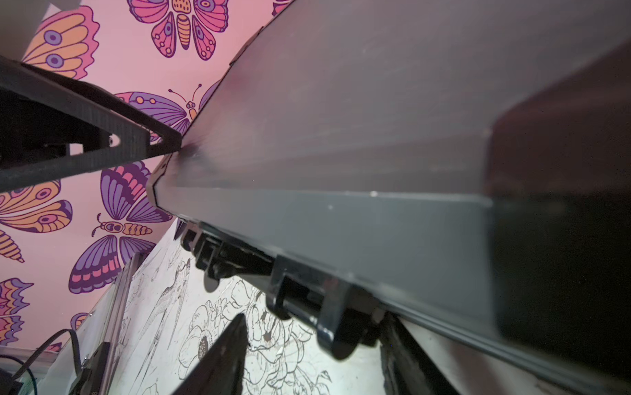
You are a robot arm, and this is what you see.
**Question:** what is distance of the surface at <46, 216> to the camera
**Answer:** Approximately 44.2 cm.

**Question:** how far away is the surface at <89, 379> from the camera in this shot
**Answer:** 32.3 cm from the camera.

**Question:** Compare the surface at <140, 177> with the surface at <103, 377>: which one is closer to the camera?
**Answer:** The surface at <103, 377>.

